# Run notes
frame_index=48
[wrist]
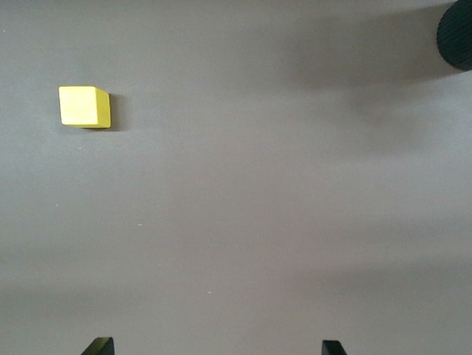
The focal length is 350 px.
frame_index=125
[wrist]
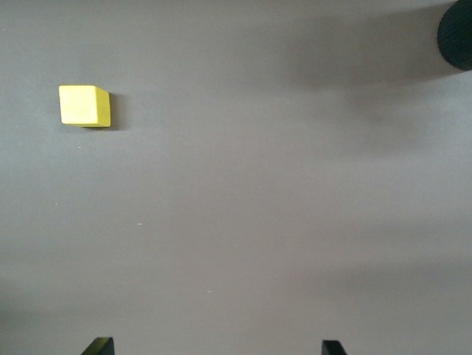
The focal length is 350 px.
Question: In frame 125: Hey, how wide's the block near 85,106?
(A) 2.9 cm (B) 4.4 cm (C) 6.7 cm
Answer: (C) 6.7 cm

